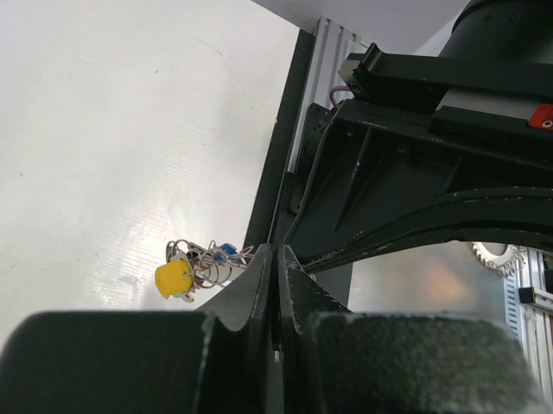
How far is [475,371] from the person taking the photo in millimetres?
31

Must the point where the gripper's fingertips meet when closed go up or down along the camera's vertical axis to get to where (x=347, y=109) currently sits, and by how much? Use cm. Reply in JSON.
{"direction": "up", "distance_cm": 6.4}

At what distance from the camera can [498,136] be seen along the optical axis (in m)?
0.106

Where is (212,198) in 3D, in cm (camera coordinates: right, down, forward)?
(-8.5, -1.7, 44.0)

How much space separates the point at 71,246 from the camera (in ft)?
1.176

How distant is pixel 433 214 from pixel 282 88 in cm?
46.1

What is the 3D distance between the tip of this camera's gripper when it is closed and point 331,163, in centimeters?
5.0

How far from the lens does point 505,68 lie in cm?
10.7

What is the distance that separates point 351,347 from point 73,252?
397 millimetres

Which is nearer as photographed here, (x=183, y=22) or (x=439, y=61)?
(x=439, y=61)

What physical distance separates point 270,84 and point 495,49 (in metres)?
0.447

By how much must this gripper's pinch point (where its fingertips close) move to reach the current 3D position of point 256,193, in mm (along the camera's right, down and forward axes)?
(-29, -43, 318)

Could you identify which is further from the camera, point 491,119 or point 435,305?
point 435,305

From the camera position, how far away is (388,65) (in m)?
0.137

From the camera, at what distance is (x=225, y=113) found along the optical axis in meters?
0.483

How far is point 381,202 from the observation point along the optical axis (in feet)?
0.462

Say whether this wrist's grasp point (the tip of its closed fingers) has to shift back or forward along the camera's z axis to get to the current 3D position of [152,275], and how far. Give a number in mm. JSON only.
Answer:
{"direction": "forward", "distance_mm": 234}

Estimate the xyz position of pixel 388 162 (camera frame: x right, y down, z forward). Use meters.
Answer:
(0.047, -0.021, 0.145)

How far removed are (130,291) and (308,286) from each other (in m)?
0.330

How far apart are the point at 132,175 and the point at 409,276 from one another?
16.91 inches

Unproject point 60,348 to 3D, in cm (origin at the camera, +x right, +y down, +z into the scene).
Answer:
(-2.1, 1.3, 3.2)

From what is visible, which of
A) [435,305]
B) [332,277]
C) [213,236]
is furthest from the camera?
[435,305]

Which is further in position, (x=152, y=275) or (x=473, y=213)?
(x=152, y=275)

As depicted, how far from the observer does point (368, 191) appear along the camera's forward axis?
147mm

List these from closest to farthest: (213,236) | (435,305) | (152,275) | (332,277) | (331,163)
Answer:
1. (331,163)
2. (152,275)
3. (213,236)
4. (332,277)
5. (435,305)

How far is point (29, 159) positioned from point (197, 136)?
190mm

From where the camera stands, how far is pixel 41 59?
0.398m
